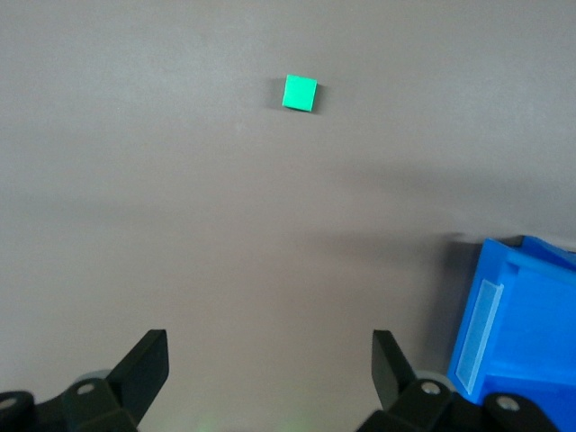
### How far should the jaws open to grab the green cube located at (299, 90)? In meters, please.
I'd estimate 0.034 meters.

